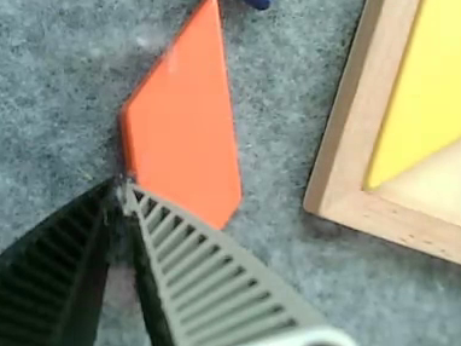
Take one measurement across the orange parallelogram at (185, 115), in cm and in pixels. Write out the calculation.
True size ≈ 2.6 cm
Opposite edges: (120, 124), (232, 110)
Apparent size = sqrt((232 - 120)^2 + (124 - 110)^2) = 113 px
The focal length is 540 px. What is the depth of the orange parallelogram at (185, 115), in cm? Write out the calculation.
Depth = focal length * true size / apparent size = 540 * 2.6 / 113 = 12.4 cm
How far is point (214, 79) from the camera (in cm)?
12.3
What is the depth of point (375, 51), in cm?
13.4
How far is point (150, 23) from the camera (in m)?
0.13
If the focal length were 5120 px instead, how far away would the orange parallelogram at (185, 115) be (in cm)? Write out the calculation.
Depth = focal length * true size / apparent size = 5120 * 2.6 / 113 = 117.8 cm
